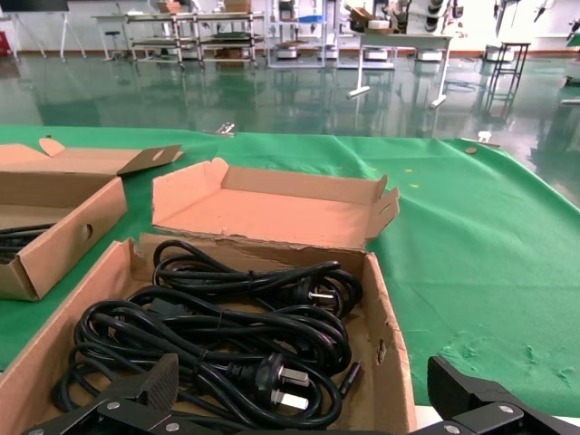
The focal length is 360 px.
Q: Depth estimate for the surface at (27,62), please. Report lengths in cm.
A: 540.3
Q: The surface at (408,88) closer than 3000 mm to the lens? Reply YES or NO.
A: NO
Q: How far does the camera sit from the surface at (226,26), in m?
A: 5.142
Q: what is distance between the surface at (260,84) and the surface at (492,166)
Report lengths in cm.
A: 418.6
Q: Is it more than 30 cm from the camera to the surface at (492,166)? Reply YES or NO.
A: YES
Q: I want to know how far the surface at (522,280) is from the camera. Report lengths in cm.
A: 36.1
